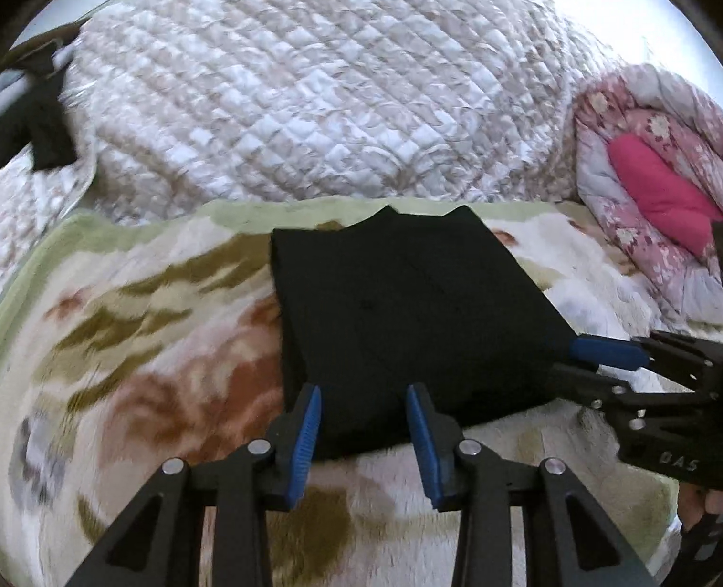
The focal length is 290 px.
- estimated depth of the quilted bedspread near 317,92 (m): 0.325
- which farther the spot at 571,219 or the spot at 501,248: spot at 571,219
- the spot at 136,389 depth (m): 0.147
